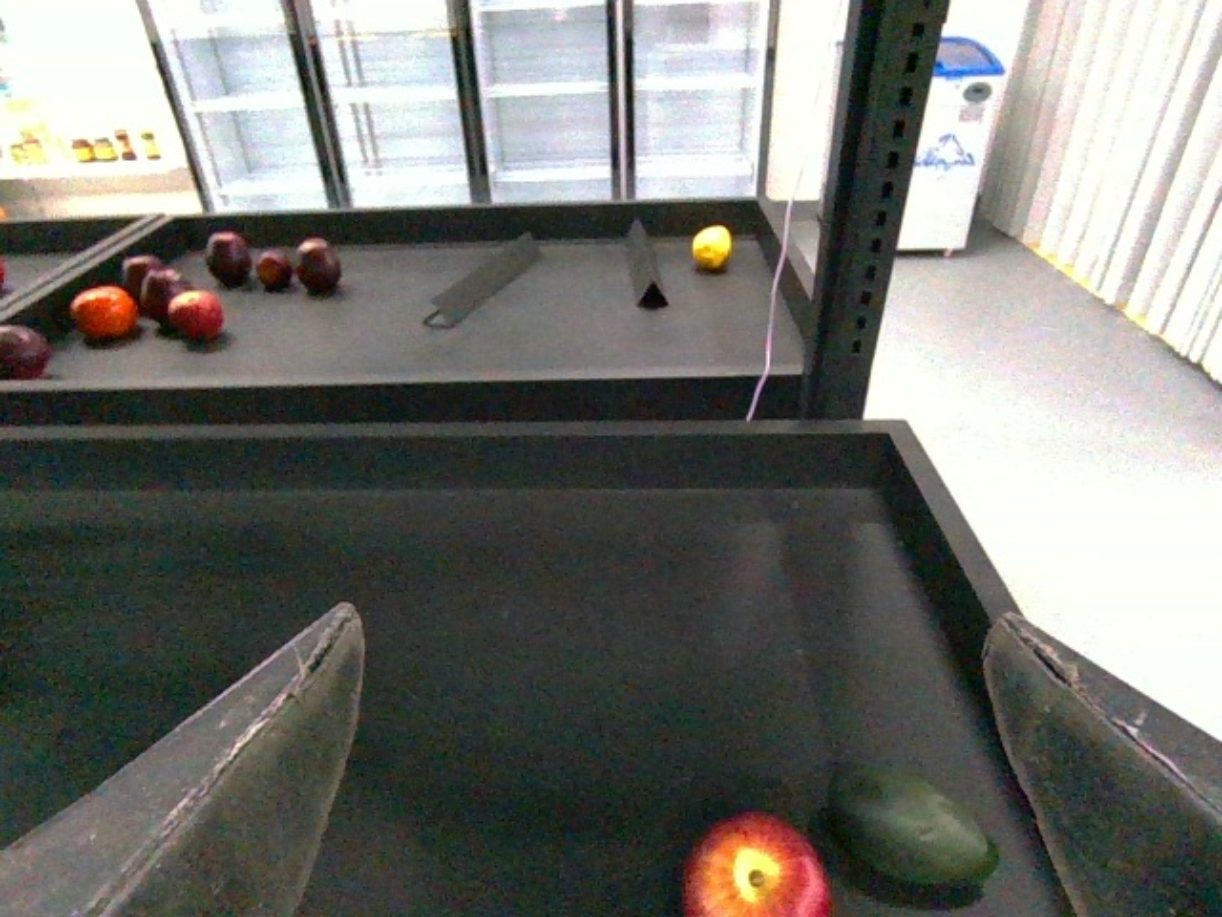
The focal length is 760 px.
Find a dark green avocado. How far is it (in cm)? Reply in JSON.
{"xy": [915, 828], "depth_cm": 44.6}
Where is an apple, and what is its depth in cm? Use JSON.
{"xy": [758, 870], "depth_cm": 40.6}
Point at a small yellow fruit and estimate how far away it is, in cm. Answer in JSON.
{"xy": [711, 247], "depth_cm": 131.9}
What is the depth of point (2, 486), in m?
0.846
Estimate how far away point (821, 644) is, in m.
0.629
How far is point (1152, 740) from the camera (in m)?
0.074
